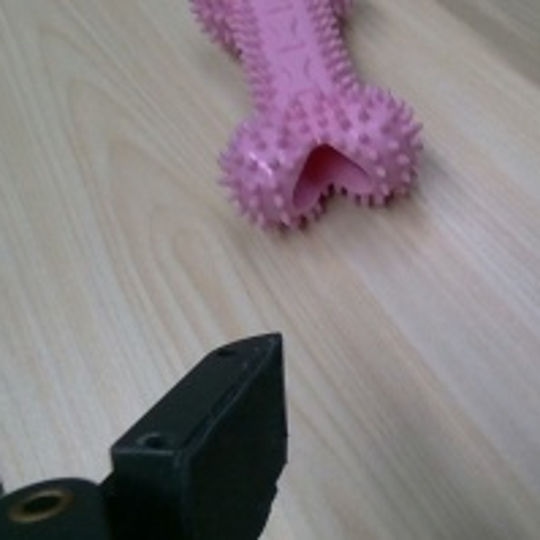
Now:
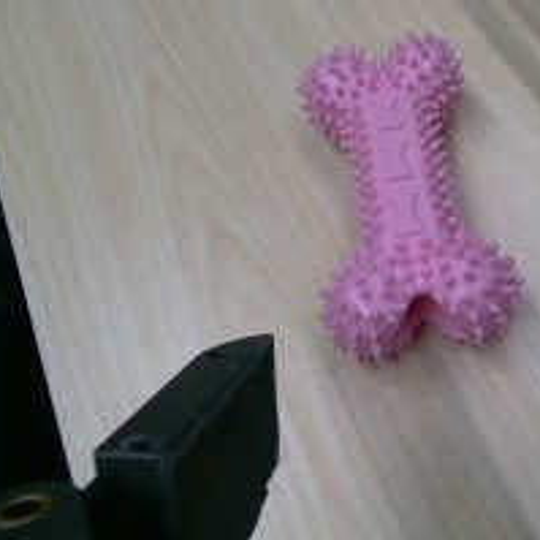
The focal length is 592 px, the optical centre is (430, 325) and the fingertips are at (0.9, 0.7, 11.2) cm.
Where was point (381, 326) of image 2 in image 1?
[279, 175]
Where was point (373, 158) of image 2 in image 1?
[263, 35]
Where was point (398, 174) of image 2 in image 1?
[288, 45]
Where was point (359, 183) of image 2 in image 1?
[251, 59]
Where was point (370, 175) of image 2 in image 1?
[261, 49]
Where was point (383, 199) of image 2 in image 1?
[276, 67]
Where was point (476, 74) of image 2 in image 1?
out of view
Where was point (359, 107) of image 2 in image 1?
out of view
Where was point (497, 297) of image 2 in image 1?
[396, 135]
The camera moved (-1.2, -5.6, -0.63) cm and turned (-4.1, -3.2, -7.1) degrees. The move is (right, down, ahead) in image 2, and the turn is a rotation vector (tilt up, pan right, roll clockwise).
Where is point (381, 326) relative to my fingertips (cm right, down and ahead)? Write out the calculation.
In image 1: (279, 175)
Lens distortion: small
With the camera's turn undone = (279, 175) rotated by (4.1, 3.2, 7.1) degrees = (333, 115)
Disparity in y = 115 - 326 = -211 px
Pixels from centre = 115 - 325 = -210 px
Depth = (focal length * move down - pixels from centre * move ahead) / disparity = (592 * (-5.6) - (-210) * (-0.63)) / (-211) = (-3315.2 - 132.3) / (-211) = -3447.5 / (-211) = 16.3 cm
Right of the camera = (x - centre x) * depth / focal length = (381 - 430) * 16.3 / 592 = -1.3 cm
Down from the camera = (y - centre y) * depth / focal length = (326 - 325) * 16.3 / 592 = 0.0 cm
Offset = (right, down, depth) - fingertips = (-1.3, 0.0, 16.3) - (0.9, 0.7, 11.2) = (-2.2, -0.7, 5.1) cm
Between the fingers? no
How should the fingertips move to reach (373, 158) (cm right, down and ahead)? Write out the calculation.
In image 1: (263, 35)
Lens distortion: small
With the camera's turn undone = (263, 35) rotated by (4.1, 3.2, 7.1) degrees = (333, -33)
Disparity in y = -33 - 158 = -191 px
Pixels from centre = -33 - 325 = -358 px
Depth = (focal length * move down - pixels from centre * move ahead) / disparity = (592 * (-5.6) - (-358) * (-0.63)) / (-191) = (-3315.2 - 225.54) / (-191) = -3540.74 / (-191) = 18.5 cm
Right of the camera = (x - centre x) * depth / focal length = (373 - 430) * 18.5 / 592 = -1.8 cm
Down from the camera = (y - centre y) * depth / focal length = (158 - 325) * 18.5 / 592 = -5.2 cm
Offset = (right, down, depth) - fingertips = (-1.8, -5.2, 18.5) - (0.9, 0.7, 11.2) = (-2.7, -5.9, 7.3) cm
Between the fingers? no
